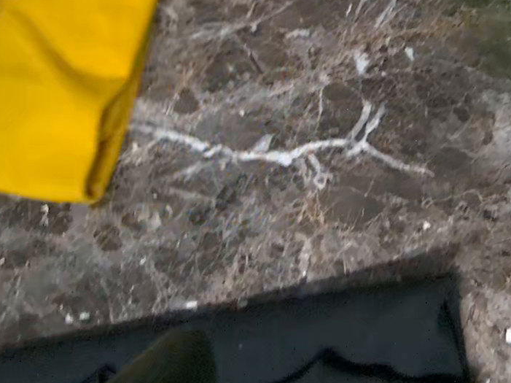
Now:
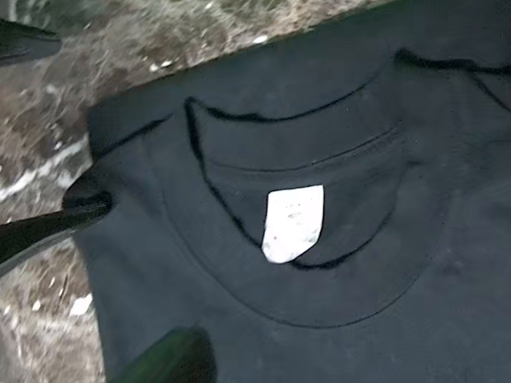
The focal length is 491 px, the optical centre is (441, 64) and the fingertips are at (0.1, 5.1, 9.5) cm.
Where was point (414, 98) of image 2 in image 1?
out of view
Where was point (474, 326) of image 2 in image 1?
out of view
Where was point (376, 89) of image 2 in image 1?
out of view
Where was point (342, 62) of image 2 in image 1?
[271, 349]
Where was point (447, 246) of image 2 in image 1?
out of view
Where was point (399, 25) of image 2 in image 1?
[331, 322]
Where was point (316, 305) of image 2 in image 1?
out of view
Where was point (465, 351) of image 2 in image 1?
out of view
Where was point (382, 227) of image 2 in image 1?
out of view
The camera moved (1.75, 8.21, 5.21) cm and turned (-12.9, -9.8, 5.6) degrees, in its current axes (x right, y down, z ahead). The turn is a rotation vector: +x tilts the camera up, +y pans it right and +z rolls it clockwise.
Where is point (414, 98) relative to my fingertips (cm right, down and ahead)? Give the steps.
Match in image 1: out of view, so can't triangulate
Estimated depth: about 22.0 cm
Right of the camera = (x - centre x) * depth / focal length = (414 - 441) * 22.0 / 491 = -1.2 cm
Down from the camera = (y - centre y) * depth / focal length = (98 - 64) * 22.0 / 491 = 1.5 cm
Offset = (right, down, depth) - fingertips = (-1.2, 1.5, 22.0) - (0.1, 5.1, 9.5) = (-1.3, -3.6, 12.5) cm
Between the fingers? no
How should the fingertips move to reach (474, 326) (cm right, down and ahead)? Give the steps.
Match in image 1: out of view, so can't triangulate
Estimated depth: about 21.3 cm
Right of the camera: about 1.4 cm
Down from the camera: about 10.6 cm
Offset = (right, down, depth) - fingertips = (1.4, 10.6, 21.3) - (0.1, 5.1, 9.5) = (1.3, 5.5, 11.8) cm
Between the fingers? no
